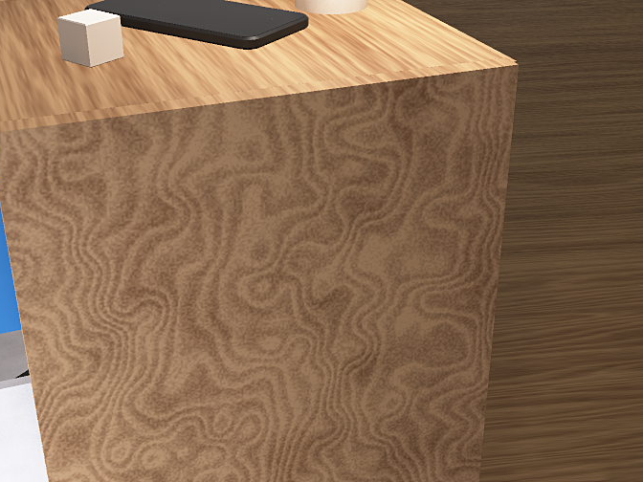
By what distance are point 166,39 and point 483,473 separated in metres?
0.80

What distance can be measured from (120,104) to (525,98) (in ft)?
6.84

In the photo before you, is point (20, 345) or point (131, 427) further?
point (20, 345)

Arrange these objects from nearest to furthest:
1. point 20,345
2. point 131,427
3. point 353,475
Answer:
point 131,427 → point 353,475 → point 20,345

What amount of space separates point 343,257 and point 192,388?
12.1cm

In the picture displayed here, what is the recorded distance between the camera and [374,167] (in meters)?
0.57

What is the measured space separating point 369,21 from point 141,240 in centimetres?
23.7

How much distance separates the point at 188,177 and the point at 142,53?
0.374 ft

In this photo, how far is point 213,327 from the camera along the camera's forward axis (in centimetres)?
57.6

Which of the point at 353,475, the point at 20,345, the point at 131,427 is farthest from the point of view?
the point at 20,345

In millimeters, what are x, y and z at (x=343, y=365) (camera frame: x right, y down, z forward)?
(14, 81, 626)

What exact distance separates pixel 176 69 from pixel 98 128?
89 millimetres

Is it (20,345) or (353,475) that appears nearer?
(353,475)

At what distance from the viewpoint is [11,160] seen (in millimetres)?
488

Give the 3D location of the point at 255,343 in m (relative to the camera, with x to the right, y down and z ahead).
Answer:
(-0.040, 0.063, 0.593)

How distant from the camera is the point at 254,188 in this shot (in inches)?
21.49

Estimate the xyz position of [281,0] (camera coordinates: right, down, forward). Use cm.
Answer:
(-2.9, -17.7, 71.4)

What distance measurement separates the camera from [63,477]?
1.915 feet

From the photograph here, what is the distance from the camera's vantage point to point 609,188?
78.27 inches

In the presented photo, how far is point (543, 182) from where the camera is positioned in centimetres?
201.8

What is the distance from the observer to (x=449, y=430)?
68.9 cm

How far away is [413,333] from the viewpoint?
25.05 inches
